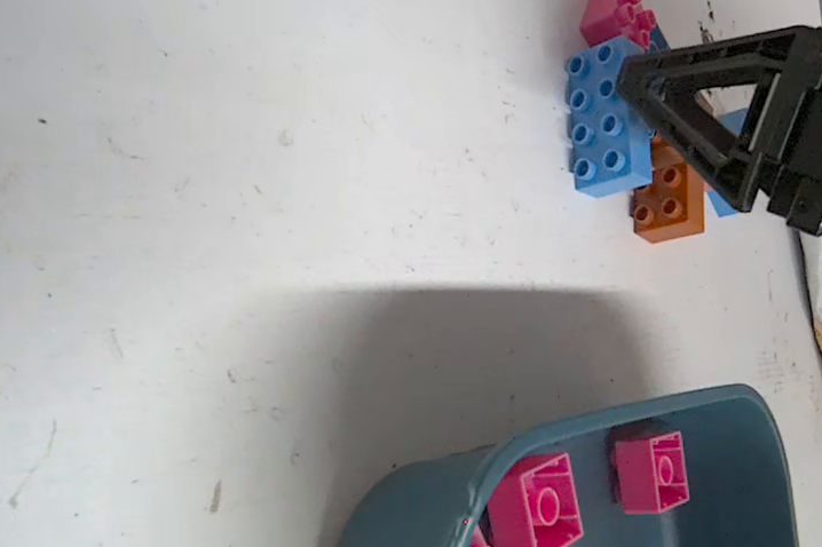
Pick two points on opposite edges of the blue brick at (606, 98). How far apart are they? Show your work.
Real span ≈ 6.9 cm
Edge pixels: (604, 43), (612, 195)
Span in pixels = √((612 - 604)² + (195 - 43)²) = 152 px
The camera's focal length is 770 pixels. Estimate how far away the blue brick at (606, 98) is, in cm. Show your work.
Depth = focal length · real span / span in pixels = 770 · 6.9 / 152 = 35.0 cm
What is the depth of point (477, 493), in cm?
19.8
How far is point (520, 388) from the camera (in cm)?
32.5
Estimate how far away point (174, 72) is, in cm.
22.0
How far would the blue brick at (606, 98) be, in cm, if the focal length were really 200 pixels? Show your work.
Depth = focal length · real span / span in pixels = 200 · 6.9 / 152 = 9.1 cm
